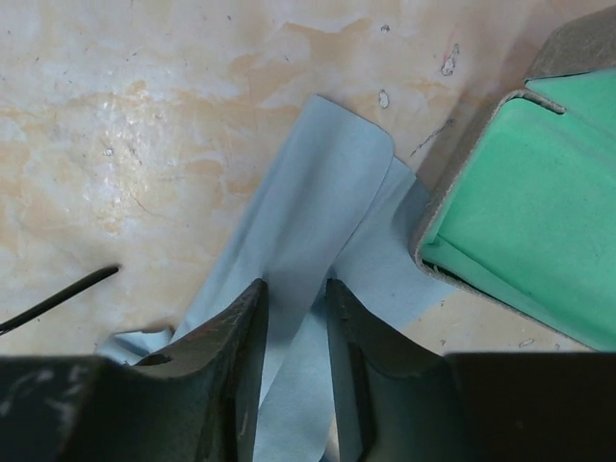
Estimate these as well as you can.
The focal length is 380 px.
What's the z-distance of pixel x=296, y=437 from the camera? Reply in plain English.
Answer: Estimated at 170 millimeters.
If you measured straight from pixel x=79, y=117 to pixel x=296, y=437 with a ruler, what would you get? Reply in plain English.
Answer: 160 millimeters or so.
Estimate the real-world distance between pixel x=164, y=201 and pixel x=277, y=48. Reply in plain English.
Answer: They're about 70 millimeters apart.
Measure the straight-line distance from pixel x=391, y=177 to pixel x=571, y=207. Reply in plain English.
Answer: Close to 68 millimeters.
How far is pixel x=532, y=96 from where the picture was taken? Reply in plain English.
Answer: About 115 millimeters.
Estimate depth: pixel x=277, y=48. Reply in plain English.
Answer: 129 millimeters or so.
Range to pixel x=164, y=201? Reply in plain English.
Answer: Approximately 144 millimeters.
